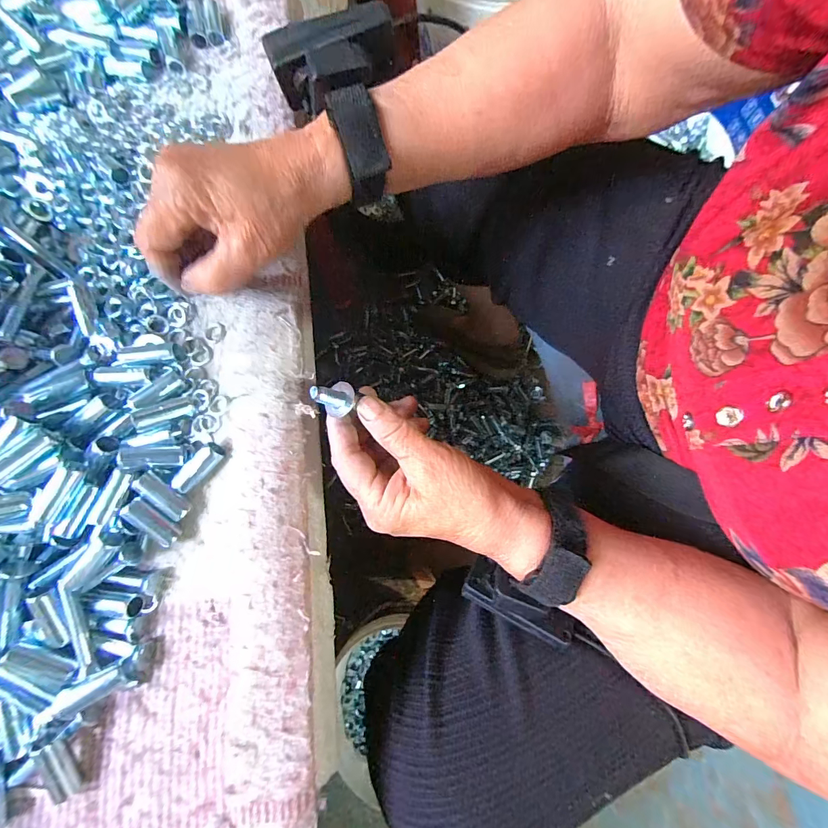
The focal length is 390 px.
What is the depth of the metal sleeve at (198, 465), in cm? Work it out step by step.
Edge pixels: (176, 491), (222, 446)
Actual size: about 3.9 cm
Size in pixels = sqrt((222 - 176)^2 + (491 - 446)^2) = 64 px
Depth = focal length * actual size / size in pixels = 390 * 3.9 / 64 = 23.8 cm
